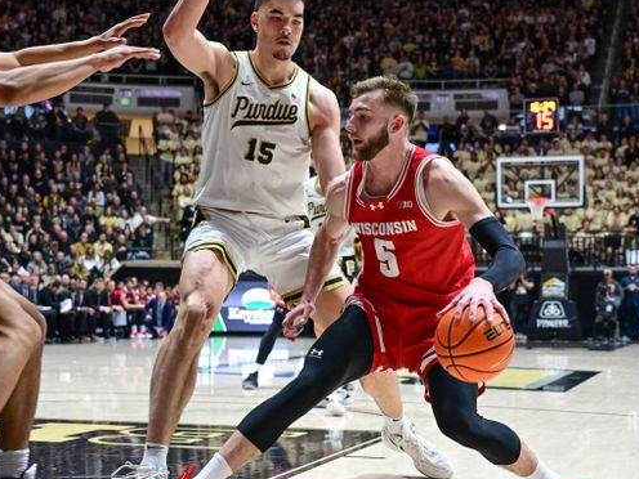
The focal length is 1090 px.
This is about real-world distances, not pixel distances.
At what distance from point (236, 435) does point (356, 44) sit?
29047 mm

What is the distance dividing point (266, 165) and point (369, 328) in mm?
1337

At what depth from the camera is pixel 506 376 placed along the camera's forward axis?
41.1 ft

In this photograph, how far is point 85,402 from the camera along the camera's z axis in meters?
9.22

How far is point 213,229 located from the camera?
18.5 feet

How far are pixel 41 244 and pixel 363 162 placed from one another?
18686 millimetres

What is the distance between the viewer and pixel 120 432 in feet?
23.6

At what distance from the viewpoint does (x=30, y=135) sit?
2592cm

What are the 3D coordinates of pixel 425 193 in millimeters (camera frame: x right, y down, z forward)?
(459, -198, 4745)

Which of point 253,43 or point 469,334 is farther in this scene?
point 253,43

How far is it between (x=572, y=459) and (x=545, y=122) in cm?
2048

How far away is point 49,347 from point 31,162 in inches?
271

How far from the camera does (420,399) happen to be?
9.77 meters

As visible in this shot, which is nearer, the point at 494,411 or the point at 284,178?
the point at 284,178

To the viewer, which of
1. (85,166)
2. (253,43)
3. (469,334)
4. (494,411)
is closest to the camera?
(469,334)

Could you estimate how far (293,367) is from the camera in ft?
45.8

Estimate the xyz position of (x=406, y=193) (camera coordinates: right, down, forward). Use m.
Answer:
(0.38, -0.20, 4.77)

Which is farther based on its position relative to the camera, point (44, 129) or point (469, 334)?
point (44, 129)

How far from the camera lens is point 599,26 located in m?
32.4

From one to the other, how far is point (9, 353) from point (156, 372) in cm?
104

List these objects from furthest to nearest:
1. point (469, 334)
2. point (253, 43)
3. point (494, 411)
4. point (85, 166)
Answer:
point (253, 43) > point (85, 166) > point (494, 411) > point (469, 334)

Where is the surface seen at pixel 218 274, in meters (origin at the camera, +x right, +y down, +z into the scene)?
(-0.50, 0.17, 5.36)

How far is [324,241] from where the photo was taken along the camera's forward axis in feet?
17.2
